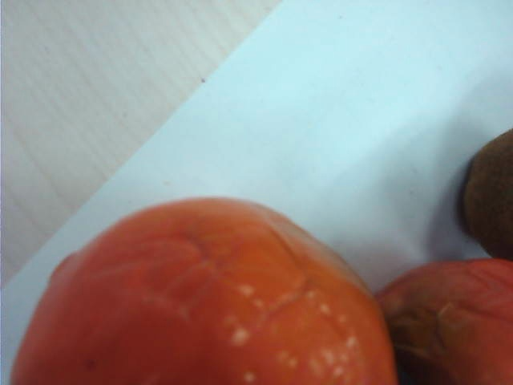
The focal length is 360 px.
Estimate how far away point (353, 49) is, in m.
0.13
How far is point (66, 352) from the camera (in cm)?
6.8
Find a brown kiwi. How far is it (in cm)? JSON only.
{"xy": [492, 193], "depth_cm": 13.4}
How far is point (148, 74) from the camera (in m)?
0.11
